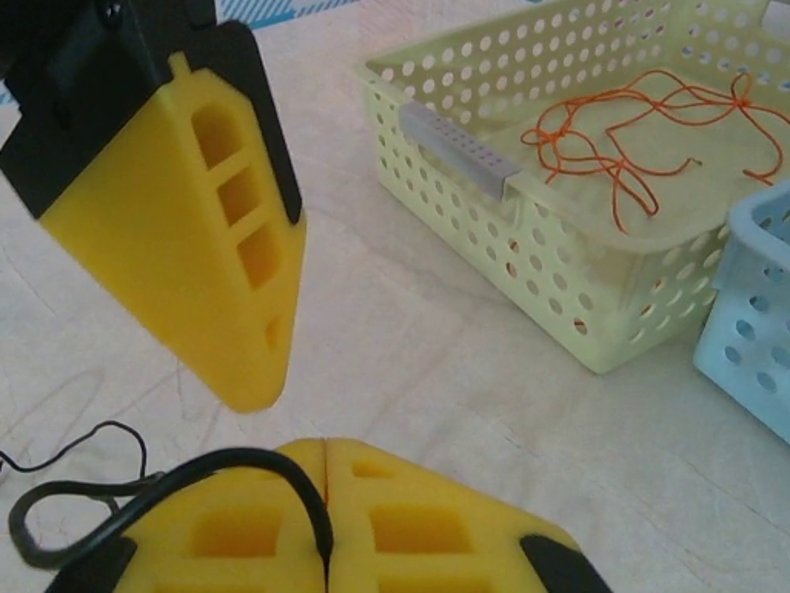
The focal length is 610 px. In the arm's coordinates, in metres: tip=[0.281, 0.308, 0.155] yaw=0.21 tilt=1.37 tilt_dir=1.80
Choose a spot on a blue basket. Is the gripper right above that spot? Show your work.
Blue basket: at (756, 350)
Going straight down, the gripper lands: below the image
Error right in the image ≈ 0.156 m
Error up in the image ≈ 0.103 m
Image right, in the arm's axes = (cos(yaw), sin(yaw)) = (cos(0.21), sin(0.21)) = (0.978, 0.208)
Image up, in the arm's axes = (-sin(yaw), cos(yaw)) = (-0.208, 0.978)
Move = error right · image right + error up · image up = 0.156 · (0.978, 0.208) + 0.103 · (-0.208, 0.978) = (0.131, 0.133) m
Goal = tip + move = (0.281, 0.308) + (0.131, 0.133) = (0.412, 0.441) m
Distance to move = √(0.131² + 0.133²) = 0.187 m
Lined up (within 0.02 m)? 0.187 ≥ 0.02, so no
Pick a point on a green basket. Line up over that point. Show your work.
Green basket: at (451, 99)
Going straight down, the gripper lands: below the image
Error right in the image ≈ 0.078 m
Error up in the image ≈ 0.320 m
Image right, in the arm's axes = (cos(yaw), sin(yaw)) = (cos(0.21), sin(0.21)) = (0.978, 0.208)
Image up, in the arm's axes = (-sin(yaw), cos(yaw)) = (-0.208, 0.978)
Move = error right · image right + error up · image up = 0.078 · (0.978, 0.208) + 0.320 · (-0.208, 0.978) = (0.010, 0.329) m
Goal = tip + move = (0.281, 0.308) + (0.010, 0.329) = (0.291, 0.637) m
Distance to move = √(0.010² + 0.329²) = 0.329 m
Lined up to begin with (within 0.02 m)? 0.329 ≥ 0.02, so no
